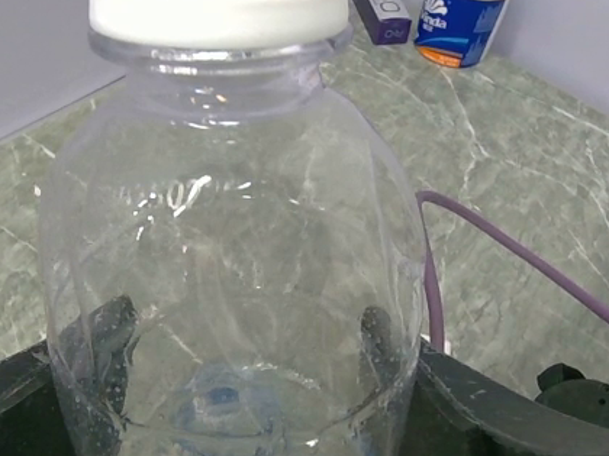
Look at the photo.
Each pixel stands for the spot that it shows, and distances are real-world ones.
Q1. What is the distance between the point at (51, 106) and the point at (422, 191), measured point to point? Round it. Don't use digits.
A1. eighteen inches

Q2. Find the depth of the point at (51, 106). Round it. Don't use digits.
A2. twenty-six inches

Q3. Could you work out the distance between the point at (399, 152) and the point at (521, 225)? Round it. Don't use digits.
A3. six inches

